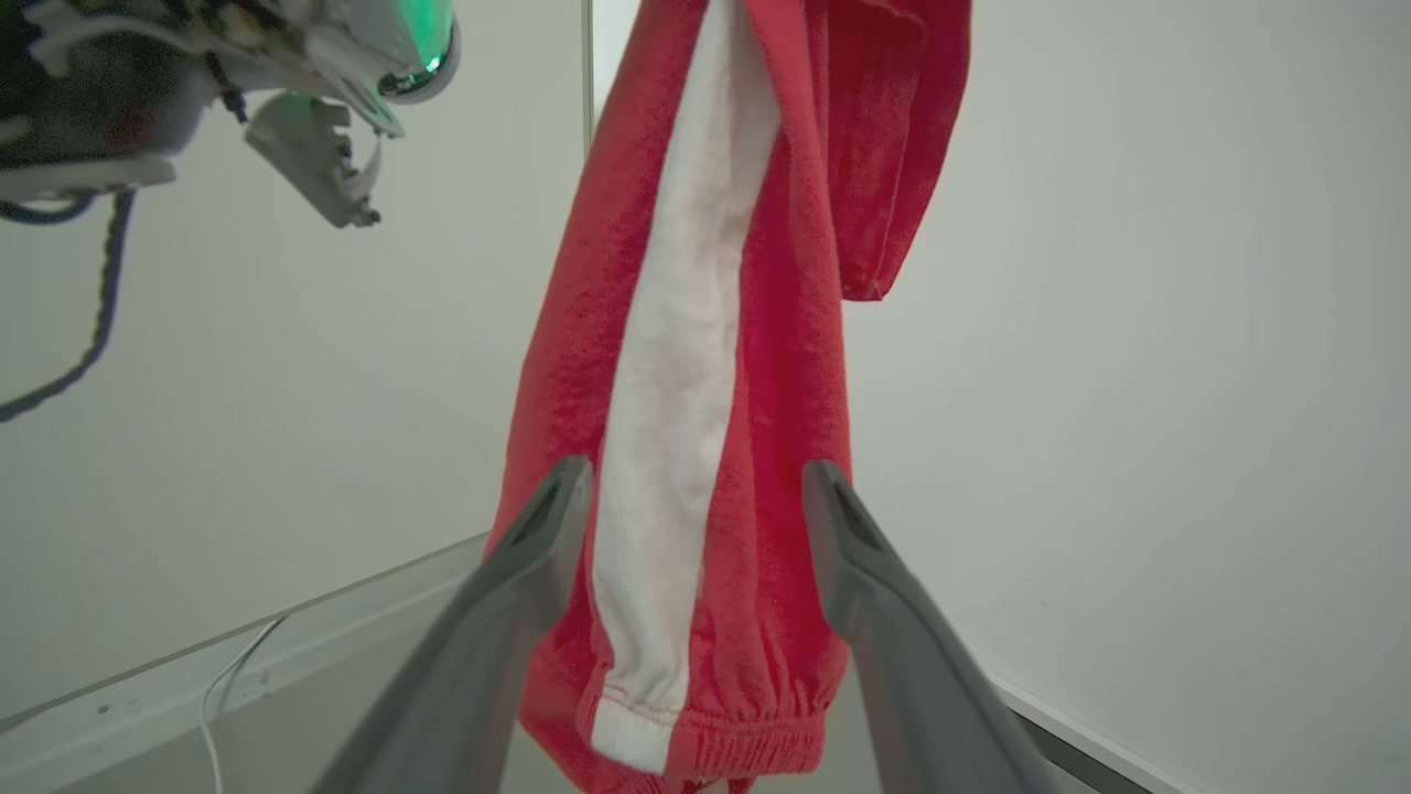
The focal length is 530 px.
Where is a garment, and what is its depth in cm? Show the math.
Position in the image: (762, 172)
Edges: (530, 345), (846, 410)
Apparent span = √((846 - 530)² + (410 - 345)²) = 323 px
Real span ≈ 7.7 cm
Distance from the camera = focal length × real span / apparent span = 530 × 7.7 / 323 = 12.6 cm
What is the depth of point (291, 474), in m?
0.61
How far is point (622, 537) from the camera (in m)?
0.12
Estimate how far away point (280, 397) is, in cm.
57.7
